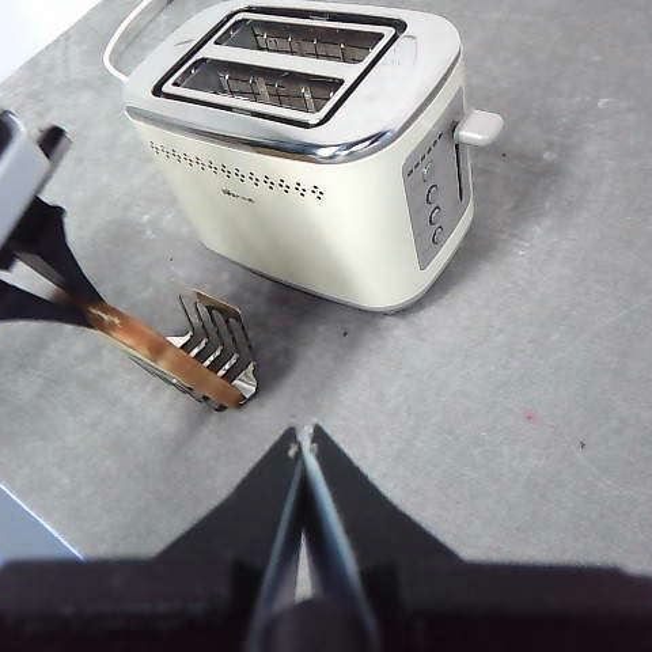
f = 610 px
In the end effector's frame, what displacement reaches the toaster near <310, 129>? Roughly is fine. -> Right: 0 centimeters; up: 5 centimeters; forward: 29 centimeters.
